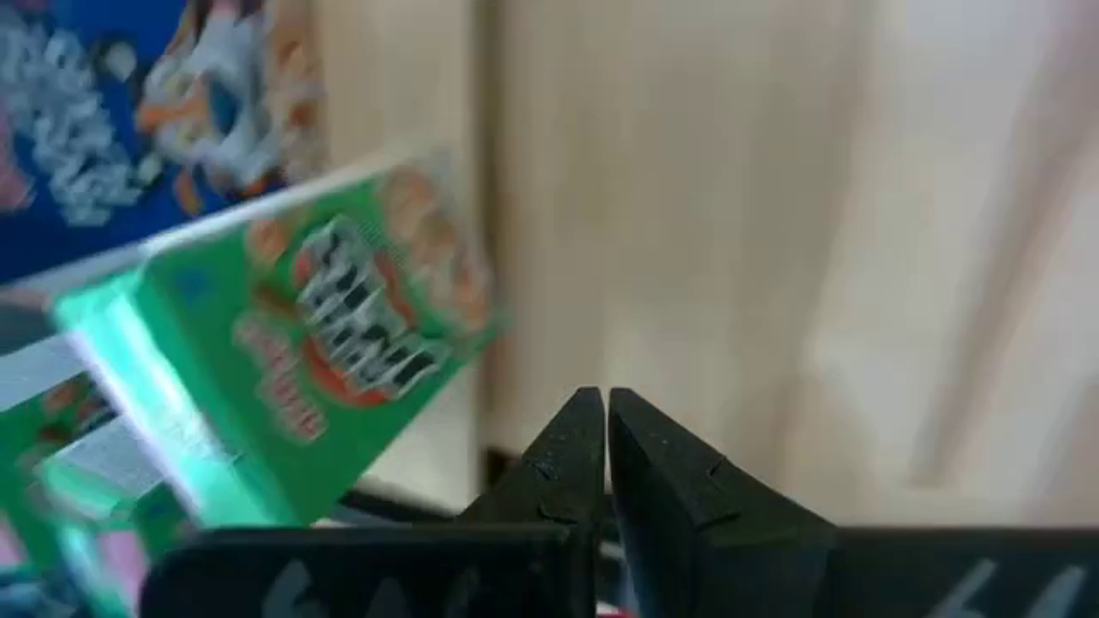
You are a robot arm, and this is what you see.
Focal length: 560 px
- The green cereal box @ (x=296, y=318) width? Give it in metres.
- Measured across, the green cereal box @ (x=296, y=318) comes to 0.076 m.
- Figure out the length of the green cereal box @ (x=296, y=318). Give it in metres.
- The longest visible dimension of the green cereal box @ (x=296, y=318) is 0.122 m.
